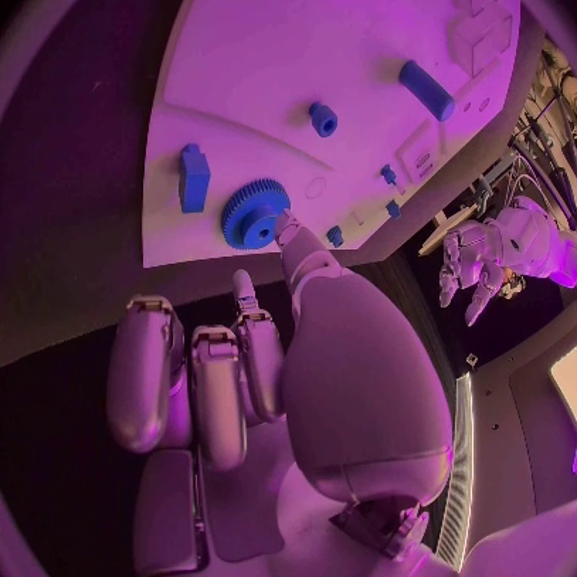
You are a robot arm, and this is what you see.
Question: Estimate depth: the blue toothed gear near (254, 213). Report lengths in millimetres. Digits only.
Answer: 139

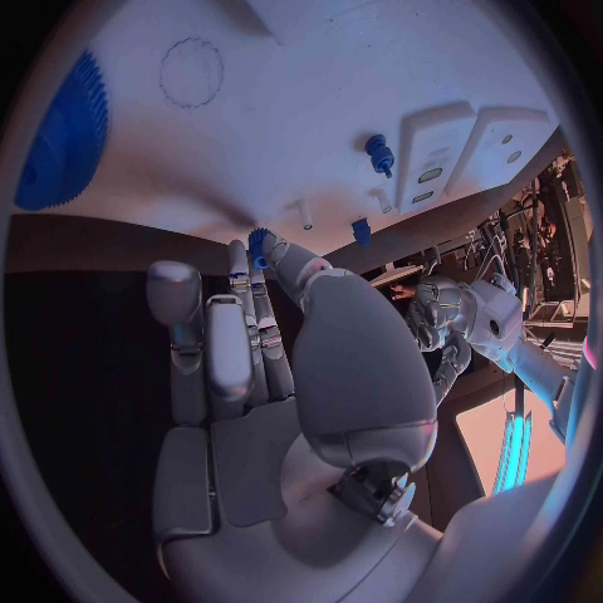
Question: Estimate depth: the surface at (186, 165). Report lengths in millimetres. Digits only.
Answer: 63

